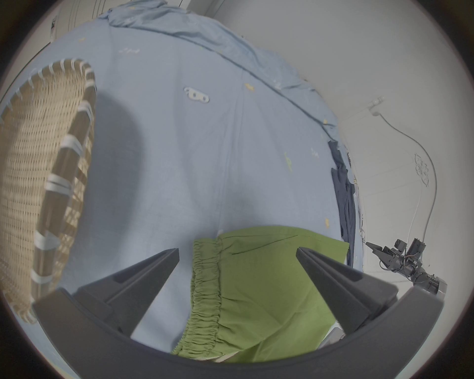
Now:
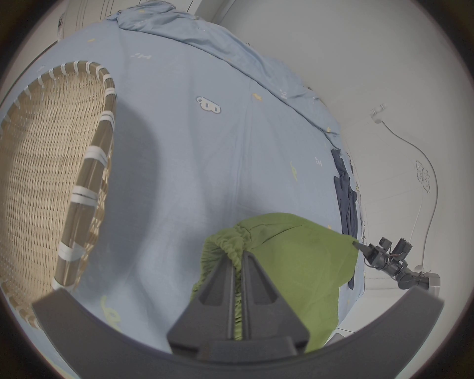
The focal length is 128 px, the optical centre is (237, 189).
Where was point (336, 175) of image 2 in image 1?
[333, 167]
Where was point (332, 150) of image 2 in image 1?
[329, 142]
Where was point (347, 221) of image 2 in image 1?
[346, 214]
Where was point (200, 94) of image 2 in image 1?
[188, 84]
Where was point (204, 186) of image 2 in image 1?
[190, 176]
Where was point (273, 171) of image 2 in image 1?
[266, 161]
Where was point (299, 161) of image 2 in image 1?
[293, 152]
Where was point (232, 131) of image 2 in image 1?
[221, 120]
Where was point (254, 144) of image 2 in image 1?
[245, 133]
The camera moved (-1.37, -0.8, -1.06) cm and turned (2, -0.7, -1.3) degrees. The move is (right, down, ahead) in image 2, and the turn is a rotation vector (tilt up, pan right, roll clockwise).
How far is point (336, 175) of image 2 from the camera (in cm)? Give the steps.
Match in image 1: (333, 167)
Lens distortion: too large to triangulate
Depth by eye ≈ 51.2 cm
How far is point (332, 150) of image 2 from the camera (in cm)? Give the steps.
Match in image 1: (329, 142)
Lens distortion: too large to triangulate
Depth by eye ≈ 58.6 cm
